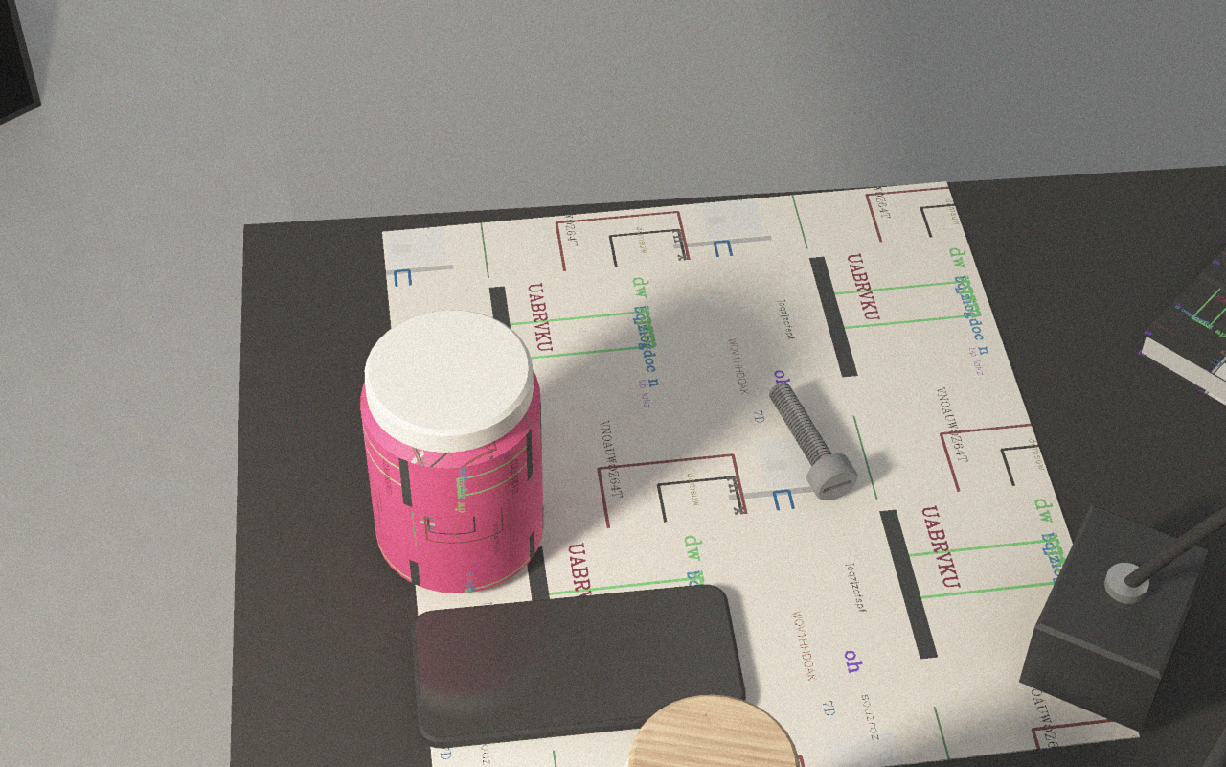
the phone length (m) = 0.148
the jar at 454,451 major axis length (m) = 0.135
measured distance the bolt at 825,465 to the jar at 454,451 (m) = 0.203
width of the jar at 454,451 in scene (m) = 0.078
